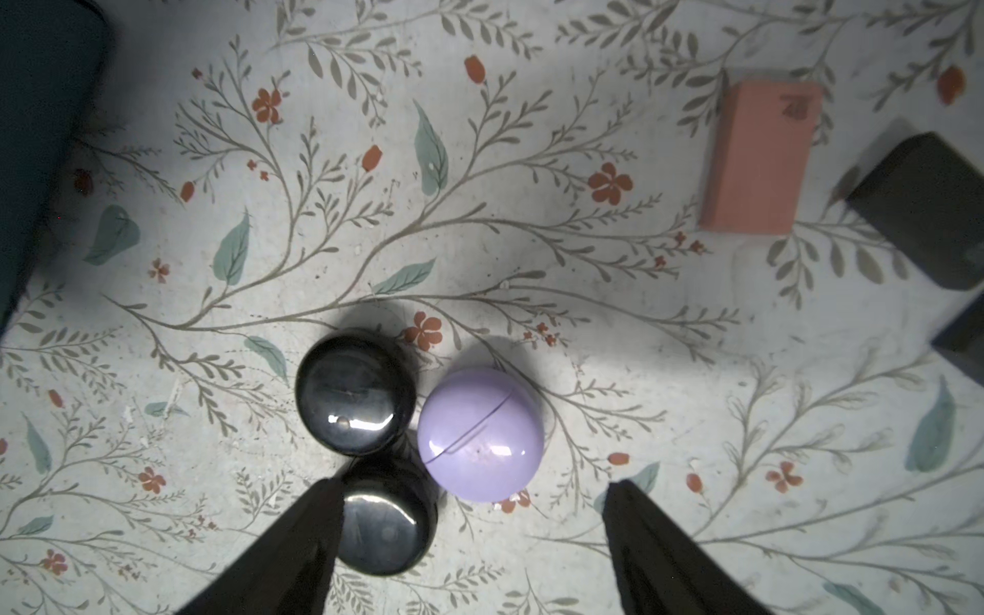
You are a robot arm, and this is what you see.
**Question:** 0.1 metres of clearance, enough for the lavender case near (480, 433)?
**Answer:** Yes.

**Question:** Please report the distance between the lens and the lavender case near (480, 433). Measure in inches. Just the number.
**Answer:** 4.9

